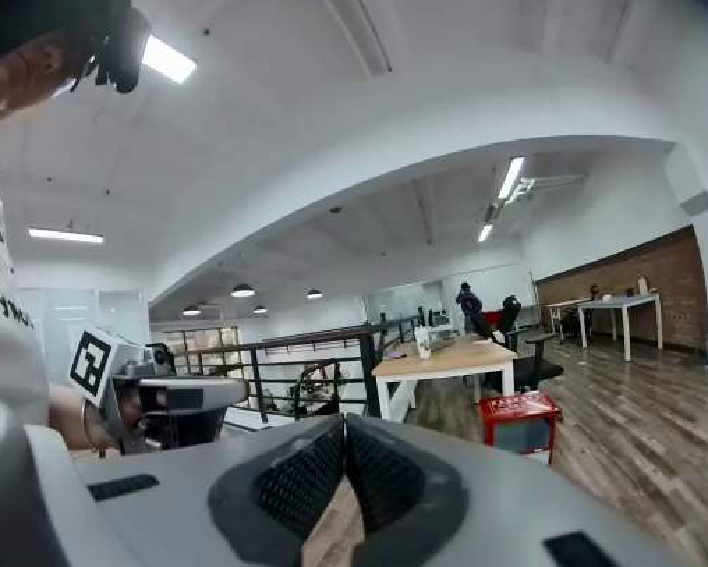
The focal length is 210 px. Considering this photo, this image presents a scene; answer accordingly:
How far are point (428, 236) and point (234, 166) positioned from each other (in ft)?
18.44

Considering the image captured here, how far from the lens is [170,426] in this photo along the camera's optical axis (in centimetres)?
14.5

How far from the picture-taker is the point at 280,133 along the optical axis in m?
2.06

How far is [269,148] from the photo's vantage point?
2126 millimetres

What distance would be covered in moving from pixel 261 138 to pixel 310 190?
3.475ft

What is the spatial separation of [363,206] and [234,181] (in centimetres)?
275.3

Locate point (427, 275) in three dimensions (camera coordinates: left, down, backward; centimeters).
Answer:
(-251.8, -31.8, -711.8)

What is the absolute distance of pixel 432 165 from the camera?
1545mm

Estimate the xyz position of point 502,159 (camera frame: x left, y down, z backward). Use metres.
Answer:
(-2.603, -2.265, -3.120)

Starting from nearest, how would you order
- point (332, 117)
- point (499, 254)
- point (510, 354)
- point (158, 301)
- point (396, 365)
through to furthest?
point (510, 354) → point (396, 365) → point (332, 117) → point (158, 301) → point (499, 254)

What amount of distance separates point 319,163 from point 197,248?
2.14 metres

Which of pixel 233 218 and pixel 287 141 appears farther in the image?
pixel 233 218

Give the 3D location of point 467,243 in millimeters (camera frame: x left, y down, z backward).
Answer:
(-3789, -1421, -6656)

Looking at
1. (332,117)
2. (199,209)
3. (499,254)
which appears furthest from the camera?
(499,254)

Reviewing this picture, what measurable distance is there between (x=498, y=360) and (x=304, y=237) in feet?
16.93

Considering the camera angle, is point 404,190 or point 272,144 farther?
point 404,190

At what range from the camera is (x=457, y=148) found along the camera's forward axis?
4.593 ft

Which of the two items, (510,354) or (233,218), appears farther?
(233,218)

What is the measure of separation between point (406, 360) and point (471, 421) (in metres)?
1.03

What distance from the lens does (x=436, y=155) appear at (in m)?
1.46

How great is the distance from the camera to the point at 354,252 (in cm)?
716.5

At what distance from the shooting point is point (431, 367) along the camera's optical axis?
1.08 metres

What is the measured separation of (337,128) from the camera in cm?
188.9
